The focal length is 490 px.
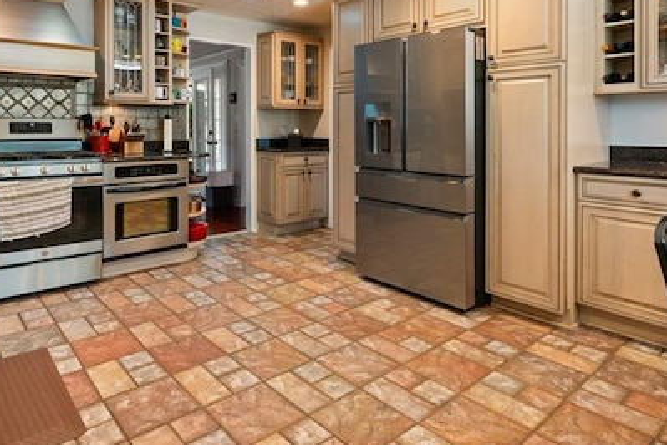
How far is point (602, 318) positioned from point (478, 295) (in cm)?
65

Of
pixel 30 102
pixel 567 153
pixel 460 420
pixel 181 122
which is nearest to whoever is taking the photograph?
pixel 460 420

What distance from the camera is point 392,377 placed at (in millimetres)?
2305

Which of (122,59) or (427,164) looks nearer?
(427,164)

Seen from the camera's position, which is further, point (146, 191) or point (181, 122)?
point (181, 122)

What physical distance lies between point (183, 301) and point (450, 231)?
174 cm

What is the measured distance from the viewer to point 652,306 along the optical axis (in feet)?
8.68

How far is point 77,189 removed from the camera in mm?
3303

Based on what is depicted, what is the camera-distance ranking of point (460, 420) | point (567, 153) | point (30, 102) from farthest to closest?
point (30, 102) → point (567, 153) → point (460, 420)

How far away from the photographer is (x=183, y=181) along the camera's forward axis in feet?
13.0

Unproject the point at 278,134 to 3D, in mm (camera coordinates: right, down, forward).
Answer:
(-633, -1007, 5467)

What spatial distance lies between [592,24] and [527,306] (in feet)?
5.55

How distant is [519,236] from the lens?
301 centimetres

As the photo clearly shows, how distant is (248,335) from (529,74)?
214 cm

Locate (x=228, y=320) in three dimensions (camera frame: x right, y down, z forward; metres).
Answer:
(-0.62, 0.56, 2.90)

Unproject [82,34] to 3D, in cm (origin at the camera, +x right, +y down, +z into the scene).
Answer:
(-206, -154, 376)

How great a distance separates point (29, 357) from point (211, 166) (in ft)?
15.9

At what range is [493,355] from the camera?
8.37 ft

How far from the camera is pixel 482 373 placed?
2.36 meters

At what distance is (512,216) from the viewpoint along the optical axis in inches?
119

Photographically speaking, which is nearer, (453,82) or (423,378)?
(423,378)

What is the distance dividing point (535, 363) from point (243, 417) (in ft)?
4.59

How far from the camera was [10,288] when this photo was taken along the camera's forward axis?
311cm
